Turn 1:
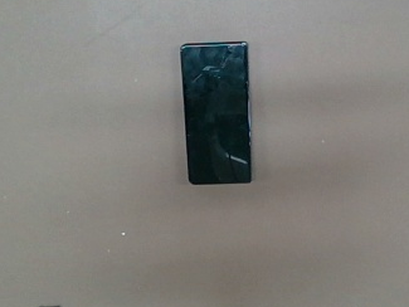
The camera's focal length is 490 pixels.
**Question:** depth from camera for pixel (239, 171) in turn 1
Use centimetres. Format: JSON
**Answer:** {"value_cm": 55.3}

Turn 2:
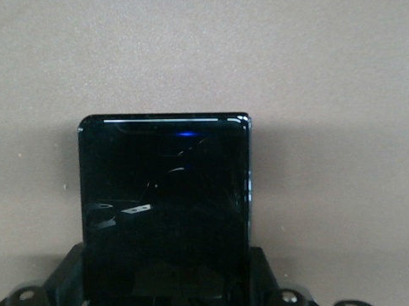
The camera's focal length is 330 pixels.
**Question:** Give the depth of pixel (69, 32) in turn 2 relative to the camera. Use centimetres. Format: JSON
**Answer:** {"value_cm": 13.6}

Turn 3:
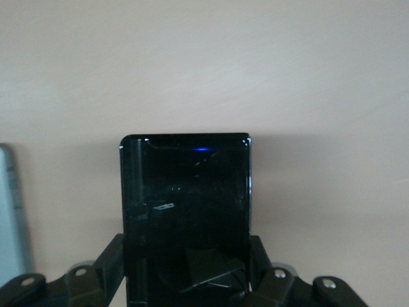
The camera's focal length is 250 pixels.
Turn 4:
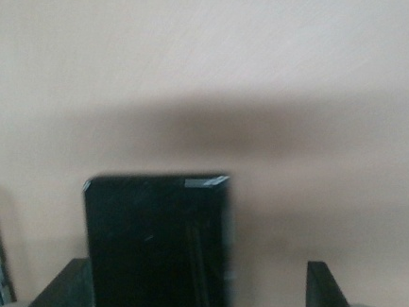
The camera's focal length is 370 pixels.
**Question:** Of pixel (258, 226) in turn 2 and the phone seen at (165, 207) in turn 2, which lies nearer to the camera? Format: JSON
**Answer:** {"value": "phone seen at (165, 207) in turn 2"}

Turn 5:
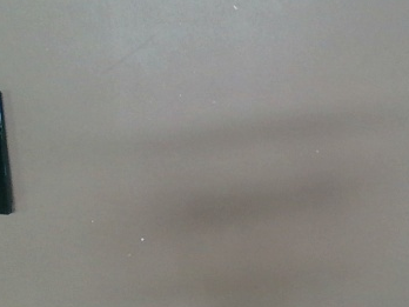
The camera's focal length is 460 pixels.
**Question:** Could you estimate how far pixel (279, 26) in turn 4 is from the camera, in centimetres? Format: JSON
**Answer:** {"value_cm": 16.3}

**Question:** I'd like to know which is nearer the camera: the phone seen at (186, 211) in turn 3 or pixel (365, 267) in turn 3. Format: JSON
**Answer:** {"value": "phone seen at (186, 211) in turn 3"}

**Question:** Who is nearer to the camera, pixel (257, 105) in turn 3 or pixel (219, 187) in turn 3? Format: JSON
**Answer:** {"value": "pixel (219, 187) in turn 3"}

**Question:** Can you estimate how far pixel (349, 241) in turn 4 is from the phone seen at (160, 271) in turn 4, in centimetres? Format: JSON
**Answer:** {"value_cm": 9.2}

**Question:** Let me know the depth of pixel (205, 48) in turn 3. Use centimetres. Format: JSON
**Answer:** {"value_cm": 17.9}

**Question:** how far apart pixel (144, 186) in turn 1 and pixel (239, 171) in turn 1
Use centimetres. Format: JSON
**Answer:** {"value_cm": 11.2}

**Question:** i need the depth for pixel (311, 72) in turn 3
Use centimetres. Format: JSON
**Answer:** {"value_cm": 17.6}

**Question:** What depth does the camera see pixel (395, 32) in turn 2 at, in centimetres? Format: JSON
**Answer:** {"value_cm": 14.3}

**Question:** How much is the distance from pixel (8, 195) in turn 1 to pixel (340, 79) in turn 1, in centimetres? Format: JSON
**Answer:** {"value_cm": 40.1}

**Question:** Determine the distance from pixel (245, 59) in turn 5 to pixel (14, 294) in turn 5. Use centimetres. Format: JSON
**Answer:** {"value_cm": 44.5}

